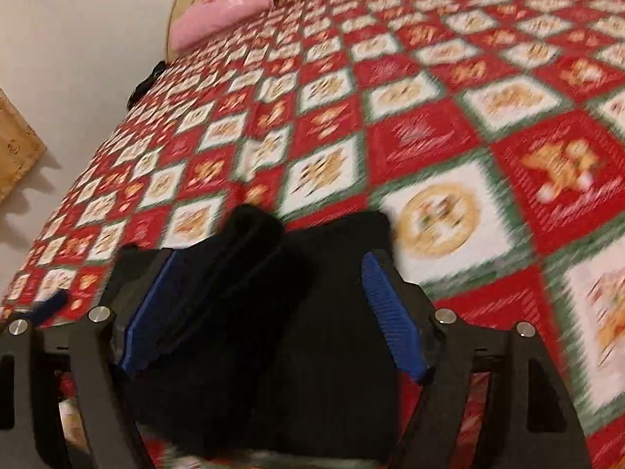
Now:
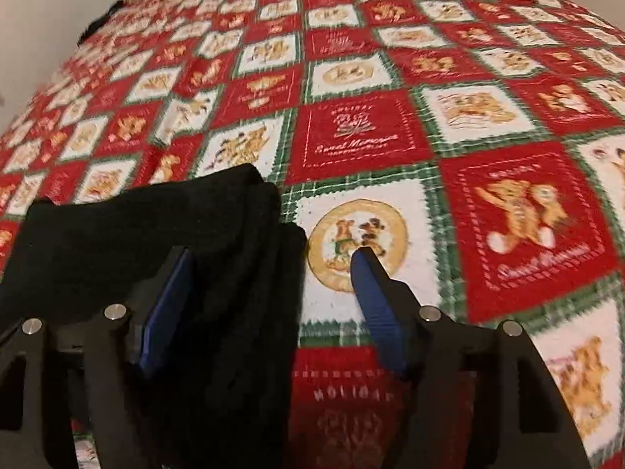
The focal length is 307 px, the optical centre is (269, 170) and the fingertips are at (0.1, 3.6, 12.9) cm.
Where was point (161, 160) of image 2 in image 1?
[247, 192]
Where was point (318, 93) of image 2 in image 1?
[378, 114]
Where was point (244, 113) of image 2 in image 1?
[317, 142]
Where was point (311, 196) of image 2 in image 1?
[390, 194]
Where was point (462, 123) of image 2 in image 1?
[501, 113]
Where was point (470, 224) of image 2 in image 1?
[522, 186]
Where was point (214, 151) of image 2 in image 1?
[297, 176]
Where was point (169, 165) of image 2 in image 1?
[256, 195]
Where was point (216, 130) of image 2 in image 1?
[295, 160]
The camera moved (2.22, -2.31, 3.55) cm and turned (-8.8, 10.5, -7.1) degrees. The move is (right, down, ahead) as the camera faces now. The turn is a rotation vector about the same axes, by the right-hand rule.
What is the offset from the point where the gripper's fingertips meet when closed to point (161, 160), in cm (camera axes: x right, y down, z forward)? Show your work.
In image 1: (247, 192)
Lens distortion: too large to triangulate
Depth ≈ 28.9 cm
Right of the camera ≈ -10.7 cm
Down from the camera ≈ -1.0 cm
From the fingertips = (right, down, depth) - fingertips = (-10.7, -1.0, 28.9) - (0.1, 3.6, 12.9) = (-10.8, -4.6, 16.0) cm
Between the fingers? no
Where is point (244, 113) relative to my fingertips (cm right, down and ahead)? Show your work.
In image 1: (317, 142)
Lens distortion: small
Without the rotation = (317, 142) rotated by (8.8, -10.5, 7.1) degrees = (267, 97)
Shift in x = 267 - 244 = 23 px
Pixels from centre = 267 - 269 = -2 px
Depth = (focal length * move right - pixels from centre * move ahead) / shift = (307 * 2.22 - (-2) * 3.55) / 23 = (681.54 - (-7.1)) / 23 = 688.64 / 23 = 29.9 cm
Right of the camera = (x - centre x) * depth / focal length = (244 - 269) * 29.9 / 307 = -2.4 cm
Down from the camera = (y - centre y) * depth / focal length = (113 - 170) * 29.9 / 307 = -5.6 cm
From the fingertips = (right, down, depth) - fingertips = (-2.4, -5.6, 29.9) - (0.1, 3.6, 12.9) = (-2.5, -9.2, 17.0) cm
Between the fingers? no
